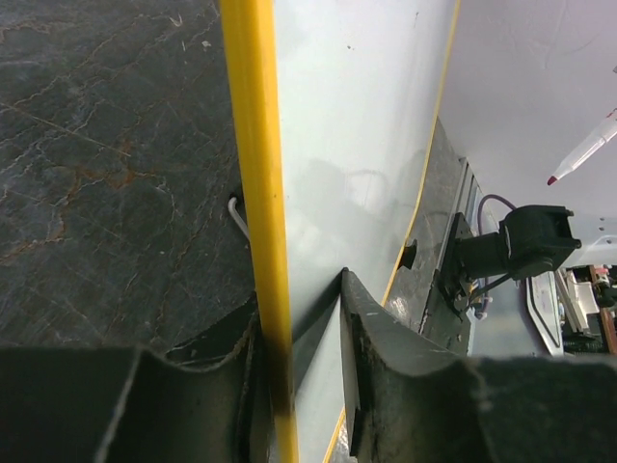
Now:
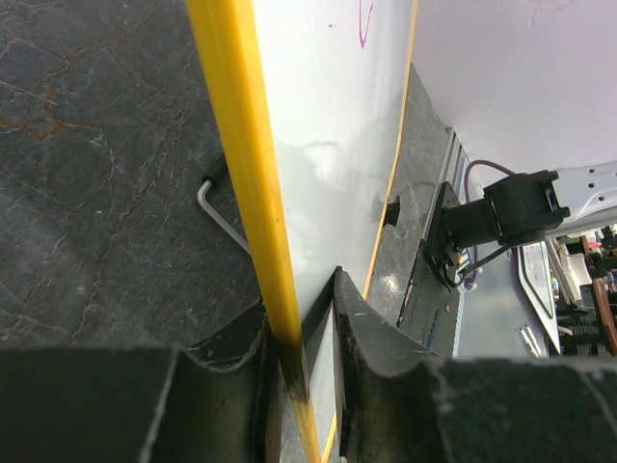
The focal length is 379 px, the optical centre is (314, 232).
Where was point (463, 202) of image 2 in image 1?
[475, 233]
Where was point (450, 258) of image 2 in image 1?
[463, 288]
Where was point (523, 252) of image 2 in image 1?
[532, 282]
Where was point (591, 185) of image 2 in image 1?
[601, 228]
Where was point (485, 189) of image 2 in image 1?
[499, 222]
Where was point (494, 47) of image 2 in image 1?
[508, 85]
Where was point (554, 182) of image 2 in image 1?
[569, 218]
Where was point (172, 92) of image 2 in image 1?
[222, 138]
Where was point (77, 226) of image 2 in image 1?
[145, 266]
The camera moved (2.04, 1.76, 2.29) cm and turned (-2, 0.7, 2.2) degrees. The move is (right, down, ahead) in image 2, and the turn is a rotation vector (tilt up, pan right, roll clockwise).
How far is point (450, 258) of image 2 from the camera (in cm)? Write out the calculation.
In image 1: (463, 288)
Lens distortion: small
Without the rotation = (463, 288) rotated by (2, -0.7, -2.2) degrees = (459, 269)
Shift in y = 269 - 258 = 11 px
Pixels from centre = 269 - 232 = 37 px
Depth = (focal length * move down - pixels from centre * move ahead) / shift = (379 * 1.76 - 37 * 2.29) / 11 = (667.04 - 84.73) / 11 = 582.31 / 11 = 52.9 cm
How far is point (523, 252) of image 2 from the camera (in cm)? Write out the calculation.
In image 1: (532, 282)
Lens distortion: small
Without the rotation = (532, 282) rotated by (2, -0.7, -2.2) degrees = (527, 260)
Shift in y = 260 - 252 = 8 px, too small to triangulate
Depth by eye ≈ 92.4 cm
